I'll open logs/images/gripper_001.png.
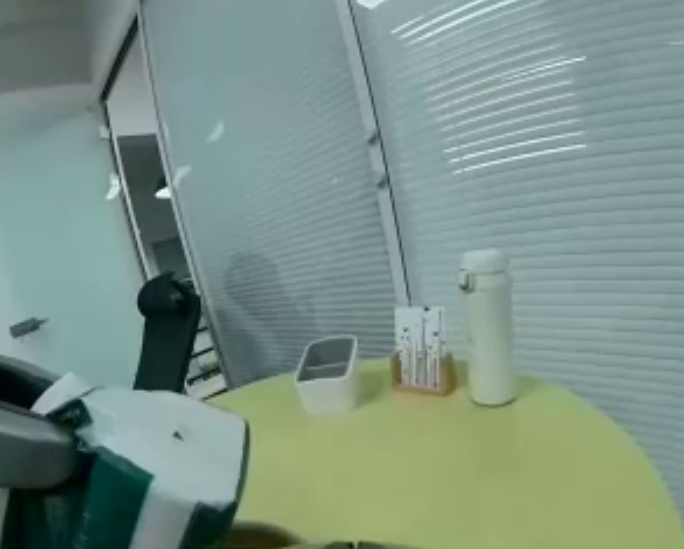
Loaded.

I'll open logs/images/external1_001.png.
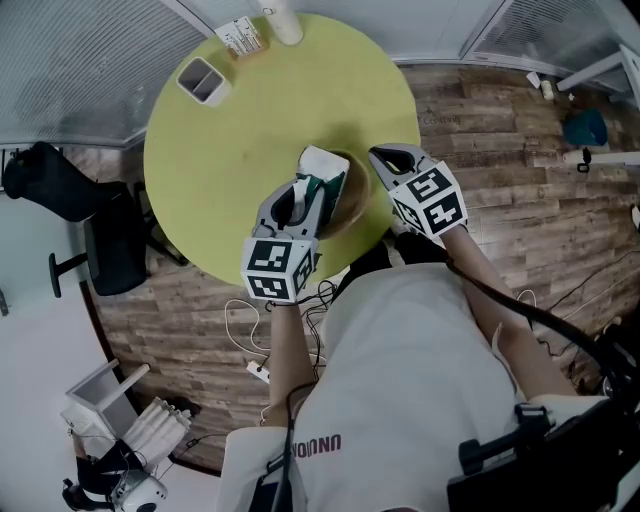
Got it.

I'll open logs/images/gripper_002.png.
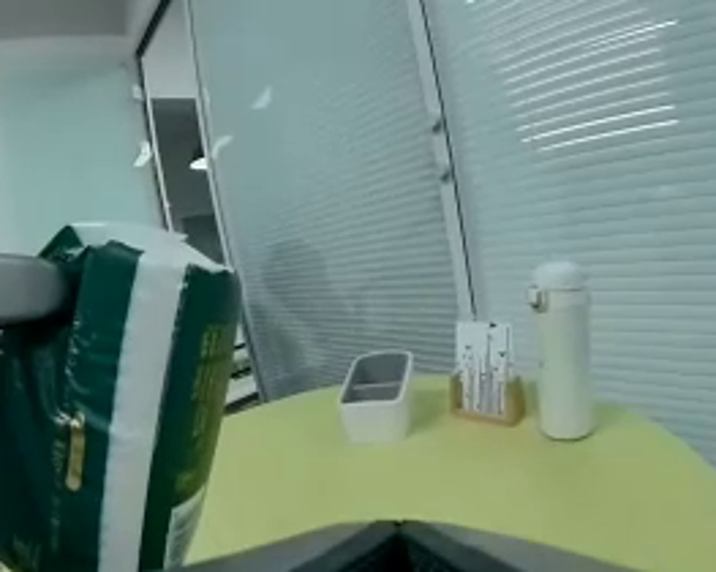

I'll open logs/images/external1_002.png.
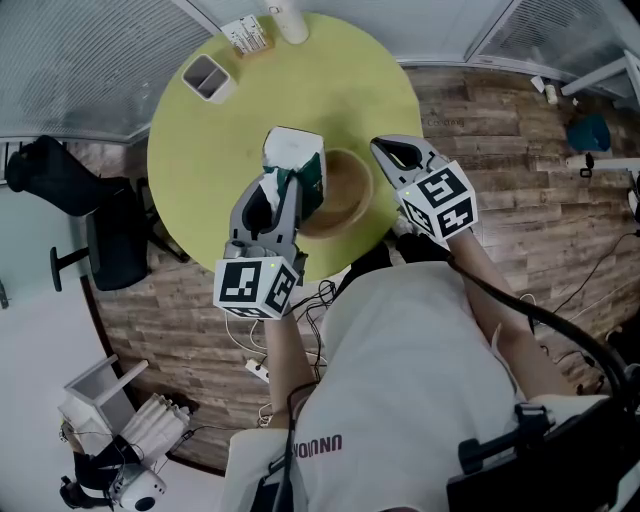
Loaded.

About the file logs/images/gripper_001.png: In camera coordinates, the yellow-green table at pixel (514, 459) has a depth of 0.308 m.
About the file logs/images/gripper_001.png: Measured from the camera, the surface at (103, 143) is 1.719 m away.
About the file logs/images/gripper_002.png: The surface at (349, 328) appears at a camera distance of 1.014 m.
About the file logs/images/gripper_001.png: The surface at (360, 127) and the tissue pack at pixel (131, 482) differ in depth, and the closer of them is the tissue pack at pixel (131, 482).
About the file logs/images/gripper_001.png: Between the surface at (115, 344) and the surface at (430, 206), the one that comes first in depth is the surface at (430, 206).
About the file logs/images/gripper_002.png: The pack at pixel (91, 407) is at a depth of 0.131 m.
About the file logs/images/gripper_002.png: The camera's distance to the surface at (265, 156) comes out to 1.110 m.
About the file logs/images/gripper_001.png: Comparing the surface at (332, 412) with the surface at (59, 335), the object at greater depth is the surface at (59, 335).
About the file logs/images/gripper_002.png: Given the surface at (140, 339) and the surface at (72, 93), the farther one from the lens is the surface at (72, 93).
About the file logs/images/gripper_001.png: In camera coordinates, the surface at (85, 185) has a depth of 1.633 m.
